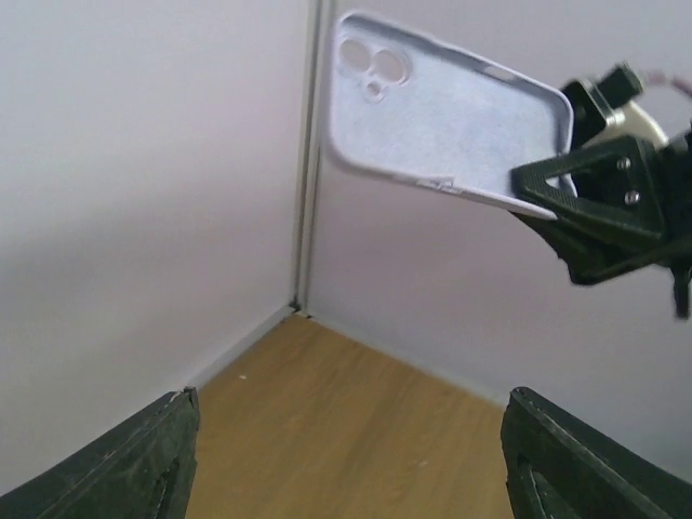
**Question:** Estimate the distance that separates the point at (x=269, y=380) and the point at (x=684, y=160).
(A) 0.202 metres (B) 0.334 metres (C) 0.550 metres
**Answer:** C

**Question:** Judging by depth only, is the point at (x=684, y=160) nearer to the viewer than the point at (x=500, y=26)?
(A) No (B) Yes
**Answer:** B

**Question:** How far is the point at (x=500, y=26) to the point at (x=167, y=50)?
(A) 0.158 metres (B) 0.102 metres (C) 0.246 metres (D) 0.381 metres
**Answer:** D

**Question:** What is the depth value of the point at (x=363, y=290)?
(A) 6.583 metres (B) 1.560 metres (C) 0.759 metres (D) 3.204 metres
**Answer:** C

